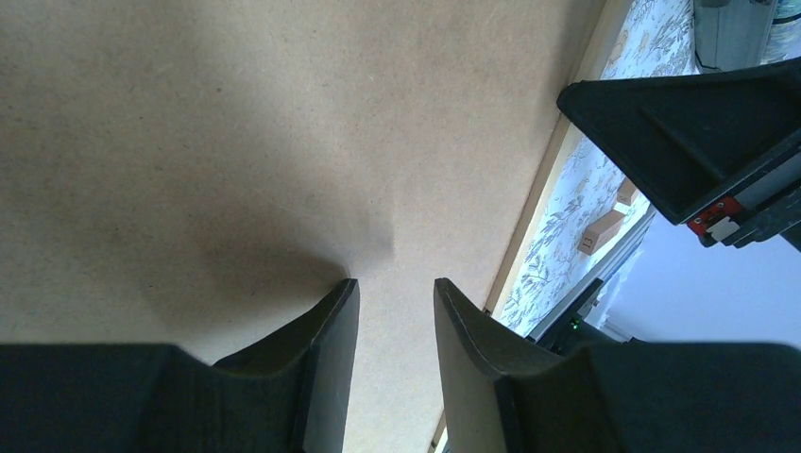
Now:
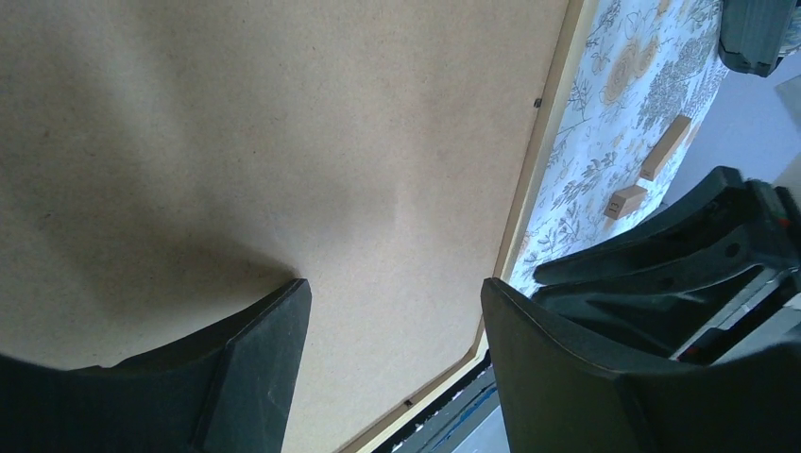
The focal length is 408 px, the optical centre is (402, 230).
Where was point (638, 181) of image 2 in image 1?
[615, 206]
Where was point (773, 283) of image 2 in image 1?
hidden
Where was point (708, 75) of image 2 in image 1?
hidden
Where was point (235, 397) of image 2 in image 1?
on the gripper
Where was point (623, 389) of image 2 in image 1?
on the gripper
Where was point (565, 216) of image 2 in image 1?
[528, 271]
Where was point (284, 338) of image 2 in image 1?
on the gripper
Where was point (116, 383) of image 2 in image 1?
on the gripper
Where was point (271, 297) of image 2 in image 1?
on the gripper
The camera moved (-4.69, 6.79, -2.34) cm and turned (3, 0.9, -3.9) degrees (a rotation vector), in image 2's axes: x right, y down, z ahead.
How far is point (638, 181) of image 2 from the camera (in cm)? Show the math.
In image 1: (615, 206)
Lens distortion: small
With the camera's turn undone = (615, 206) rotated by (-3, -0.9, 3.9) degrees = (607, 242)
Shift in y = 242 - 181 = 61 px
Pixels from centre = 242 - 230 = 12 px
Depth = (focal length * move down - pixels from centre * move ahead) / shift = (408 * 6.79 - 12 * (-2.34)) / 61 = (2770.32 - (-28.08)) / 61 = 2798.4 / 61 = 45.9 cm
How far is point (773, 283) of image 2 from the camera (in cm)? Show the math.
In image 1: hidden, so can't triangulate
Estimated depth ≈ 17.0 cm
